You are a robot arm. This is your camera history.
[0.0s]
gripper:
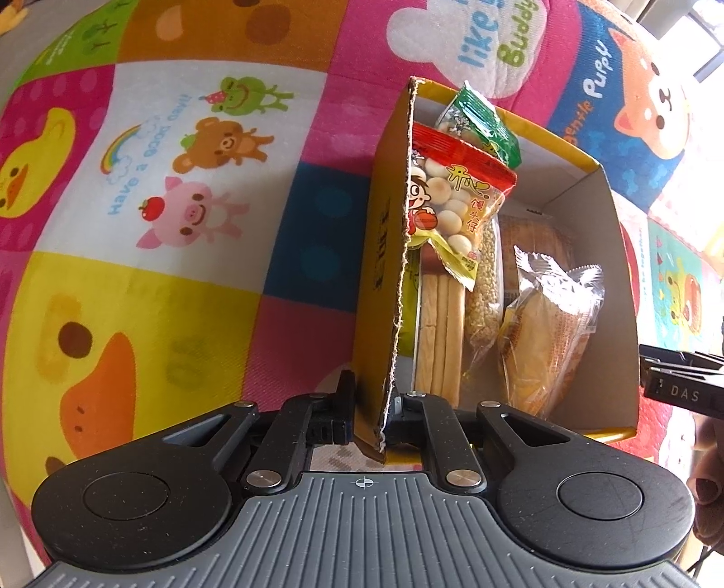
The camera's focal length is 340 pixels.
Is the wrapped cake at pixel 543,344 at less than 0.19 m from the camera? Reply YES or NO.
YES
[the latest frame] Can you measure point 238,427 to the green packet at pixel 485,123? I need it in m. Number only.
0.187
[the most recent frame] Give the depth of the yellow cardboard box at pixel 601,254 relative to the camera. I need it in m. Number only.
0.171
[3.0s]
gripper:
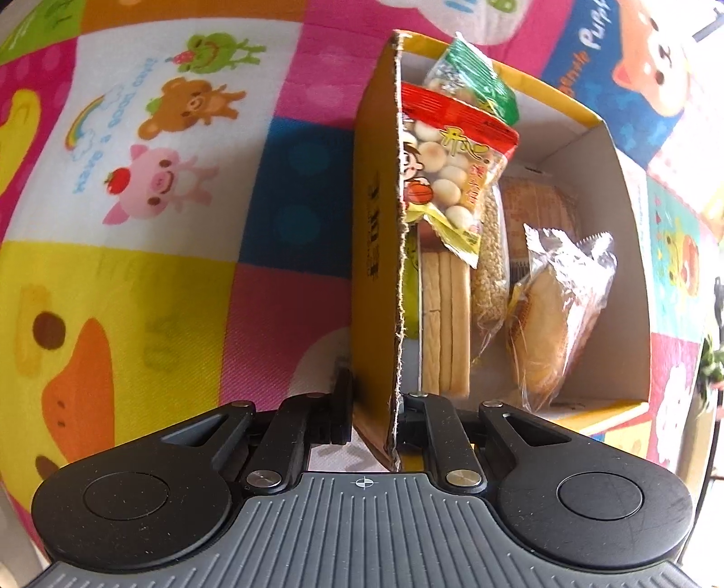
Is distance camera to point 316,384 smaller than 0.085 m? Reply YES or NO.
NO
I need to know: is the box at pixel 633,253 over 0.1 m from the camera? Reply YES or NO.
YES
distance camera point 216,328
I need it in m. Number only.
0.155
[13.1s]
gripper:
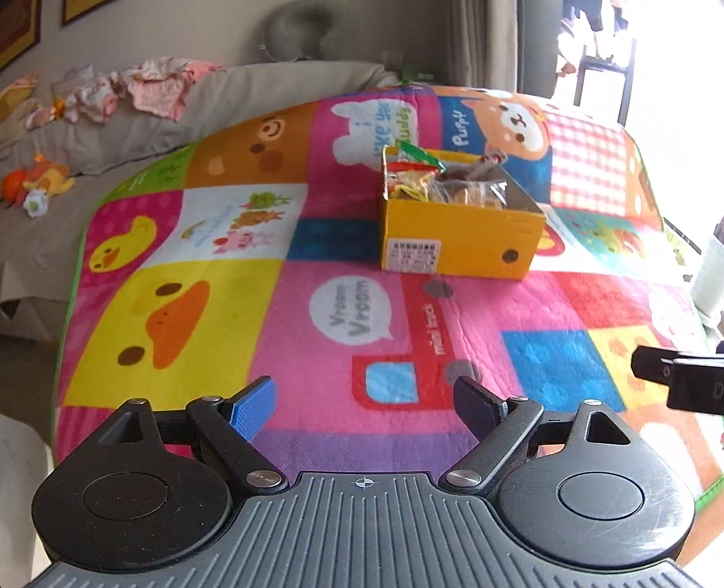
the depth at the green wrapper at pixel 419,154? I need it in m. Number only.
0.410
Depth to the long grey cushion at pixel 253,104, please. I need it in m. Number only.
0.919
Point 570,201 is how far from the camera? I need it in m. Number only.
0.489
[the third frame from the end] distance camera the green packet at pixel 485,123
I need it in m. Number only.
0.164
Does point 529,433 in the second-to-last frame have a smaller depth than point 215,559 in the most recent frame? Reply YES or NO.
NO
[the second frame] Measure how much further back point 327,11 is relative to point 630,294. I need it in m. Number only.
0.026
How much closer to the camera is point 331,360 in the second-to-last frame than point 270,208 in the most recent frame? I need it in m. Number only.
0.271
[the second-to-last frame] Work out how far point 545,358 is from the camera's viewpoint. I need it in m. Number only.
0.139
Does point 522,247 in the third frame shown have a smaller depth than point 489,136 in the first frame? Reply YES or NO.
NO
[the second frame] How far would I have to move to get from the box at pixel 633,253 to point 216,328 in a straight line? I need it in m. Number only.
0.232
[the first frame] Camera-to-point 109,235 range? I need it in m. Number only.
0.171
